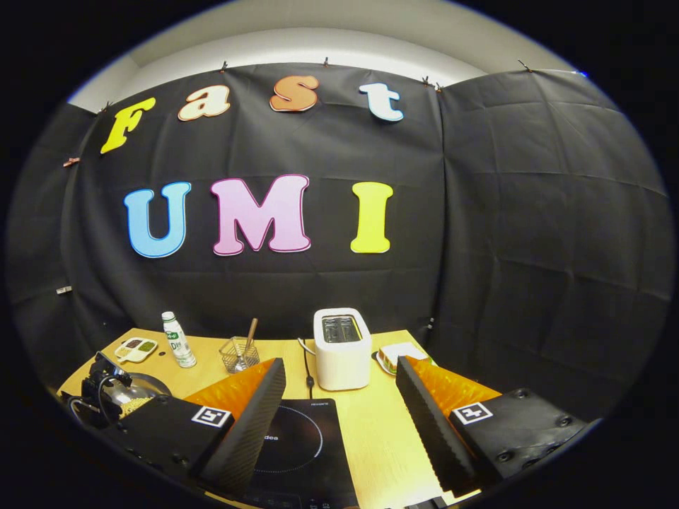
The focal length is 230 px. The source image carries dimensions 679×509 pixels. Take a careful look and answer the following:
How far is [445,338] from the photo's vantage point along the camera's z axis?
93.6 cm

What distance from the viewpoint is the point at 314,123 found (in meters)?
0.79

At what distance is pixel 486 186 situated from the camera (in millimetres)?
791

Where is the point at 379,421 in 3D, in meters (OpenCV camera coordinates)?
(0.084, 0.395, 0.345)

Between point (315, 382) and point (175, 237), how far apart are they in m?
0.77

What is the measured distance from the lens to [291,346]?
2.323ft

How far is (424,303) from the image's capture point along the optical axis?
1001 millimetres

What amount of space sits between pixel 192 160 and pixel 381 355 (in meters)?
1.04

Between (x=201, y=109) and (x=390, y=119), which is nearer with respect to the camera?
(x=201, y=109)

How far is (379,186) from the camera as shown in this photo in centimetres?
88.8

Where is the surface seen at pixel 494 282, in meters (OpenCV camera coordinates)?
(0.631, 0.124, 0.766)

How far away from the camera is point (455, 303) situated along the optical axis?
918mm

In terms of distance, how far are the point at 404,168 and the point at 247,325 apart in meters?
1.02

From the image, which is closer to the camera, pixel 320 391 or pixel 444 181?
pixel 320 391

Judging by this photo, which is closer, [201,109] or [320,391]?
[320,391]

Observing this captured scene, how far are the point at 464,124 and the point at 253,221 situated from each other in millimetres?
1140

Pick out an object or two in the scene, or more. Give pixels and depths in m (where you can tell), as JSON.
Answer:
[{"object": "small plate", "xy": [391, 369]}, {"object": "toaster", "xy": [341, 346], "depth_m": 0.445}, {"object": "pot", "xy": [144, 388]}, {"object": "cooktop", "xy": [298, 445]}]

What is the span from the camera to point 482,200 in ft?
2.68
